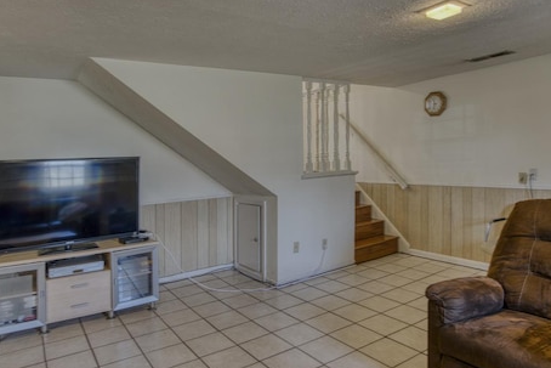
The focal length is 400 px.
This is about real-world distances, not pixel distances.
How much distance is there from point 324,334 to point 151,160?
2.48 m

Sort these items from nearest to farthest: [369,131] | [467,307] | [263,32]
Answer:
[467,307], [263,32], [369,131]

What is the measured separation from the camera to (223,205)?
15.3 ft

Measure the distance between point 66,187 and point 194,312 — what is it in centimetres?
153

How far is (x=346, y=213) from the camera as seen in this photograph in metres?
4.73

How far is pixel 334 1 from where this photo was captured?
221 cm

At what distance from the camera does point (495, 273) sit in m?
2.41

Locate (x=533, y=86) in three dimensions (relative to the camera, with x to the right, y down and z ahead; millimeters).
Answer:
(2576, -960, 4058)

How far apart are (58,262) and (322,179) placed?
8.99ft

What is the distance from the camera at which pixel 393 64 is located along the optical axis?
389 cm

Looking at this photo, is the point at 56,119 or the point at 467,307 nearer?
the point at 467,307

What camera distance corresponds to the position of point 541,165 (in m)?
4.04

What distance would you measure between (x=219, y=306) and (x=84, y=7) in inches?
101

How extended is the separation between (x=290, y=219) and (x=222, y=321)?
1357 mm

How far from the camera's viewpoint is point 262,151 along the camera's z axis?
156 inches

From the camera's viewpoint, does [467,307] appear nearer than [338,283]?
Yes

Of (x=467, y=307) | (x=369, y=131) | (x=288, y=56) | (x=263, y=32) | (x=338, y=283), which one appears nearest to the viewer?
(x=467, y=307)

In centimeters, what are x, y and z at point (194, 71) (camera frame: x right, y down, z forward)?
(-70, -97, 348)

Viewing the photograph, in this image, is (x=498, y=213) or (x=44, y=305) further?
(x=498, y=213)

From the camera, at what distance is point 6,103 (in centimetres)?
343

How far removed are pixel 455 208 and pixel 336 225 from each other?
1457 millimetres

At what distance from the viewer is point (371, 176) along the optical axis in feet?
18.9

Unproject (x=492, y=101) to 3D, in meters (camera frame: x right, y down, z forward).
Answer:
(2.35, -0.89, 4.39)
